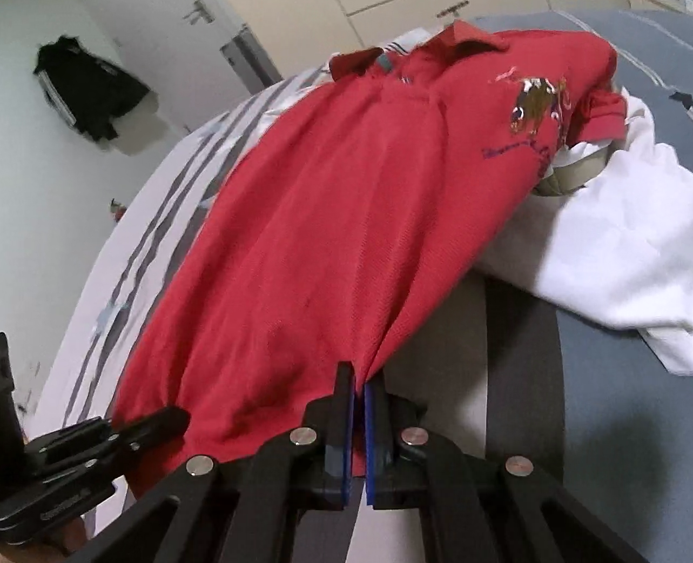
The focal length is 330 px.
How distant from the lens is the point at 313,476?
0.07 meters

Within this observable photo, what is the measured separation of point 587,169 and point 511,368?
13.4 centimetres

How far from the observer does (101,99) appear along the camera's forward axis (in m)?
1.37

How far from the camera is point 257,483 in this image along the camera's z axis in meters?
0.06

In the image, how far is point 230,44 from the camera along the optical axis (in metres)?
1.17

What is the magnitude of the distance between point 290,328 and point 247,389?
0.04 m

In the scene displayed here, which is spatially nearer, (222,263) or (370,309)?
(370,309)

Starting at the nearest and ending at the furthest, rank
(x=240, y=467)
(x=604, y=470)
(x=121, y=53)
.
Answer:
(x=240, y=467) → (x=604, y=470) → (x=121, y=53)

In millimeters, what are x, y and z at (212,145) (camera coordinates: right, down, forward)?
(-309, -311, 669)

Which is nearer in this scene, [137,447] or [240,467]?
[240,467]

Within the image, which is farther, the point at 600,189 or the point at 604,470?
the point at 600,189

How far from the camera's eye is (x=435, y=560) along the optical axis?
0.04 metres

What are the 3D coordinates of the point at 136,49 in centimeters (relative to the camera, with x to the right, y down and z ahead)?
(-144.7, -156.2, 148.8)

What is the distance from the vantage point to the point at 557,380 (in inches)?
5.67

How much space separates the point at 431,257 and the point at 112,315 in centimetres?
55.0

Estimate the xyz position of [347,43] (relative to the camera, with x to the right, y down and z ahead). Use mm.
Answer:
(-6, -928, 1050)

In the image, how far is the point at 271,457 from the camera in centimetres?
7.0

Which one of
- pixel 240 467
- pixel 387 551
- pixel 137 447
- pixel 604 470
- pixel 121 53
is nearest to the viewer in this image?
pixel 240 467

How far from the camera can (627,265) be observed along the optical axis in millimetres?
137

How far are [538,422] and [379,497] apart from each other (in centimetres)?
11.9

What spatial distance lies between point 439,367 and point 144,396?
18.9 cm

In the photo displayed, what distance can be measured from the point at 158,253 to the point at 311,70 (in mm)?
536

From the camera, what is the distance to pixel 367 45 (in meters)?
1.05
